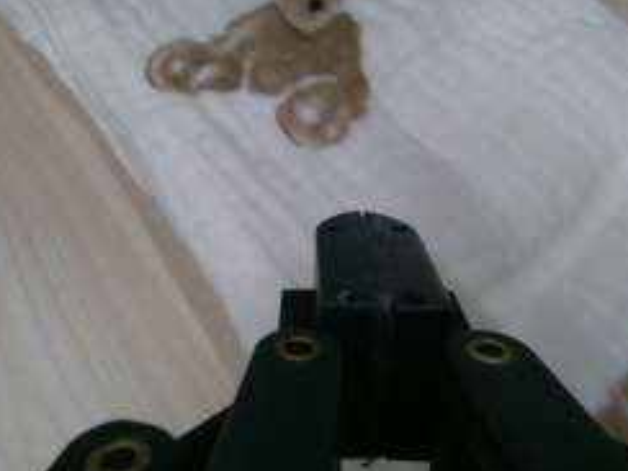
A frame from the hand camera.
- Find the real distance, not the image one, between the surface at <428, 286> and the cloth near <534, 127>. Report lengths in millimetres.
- about 87mm
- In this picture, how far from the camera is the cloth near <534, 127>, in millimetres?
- about 147mm
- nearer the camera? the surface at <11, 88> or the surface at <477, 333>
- the surface at <477, 333>
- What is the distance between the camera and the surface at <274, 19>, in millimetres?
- about 174mm
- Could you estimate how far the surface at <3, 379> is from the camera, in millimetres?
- about 129mm
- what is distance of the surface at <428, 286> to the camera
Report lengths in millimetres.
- about 80mm
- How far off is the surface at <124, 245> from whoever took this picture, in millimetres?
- about 142mm
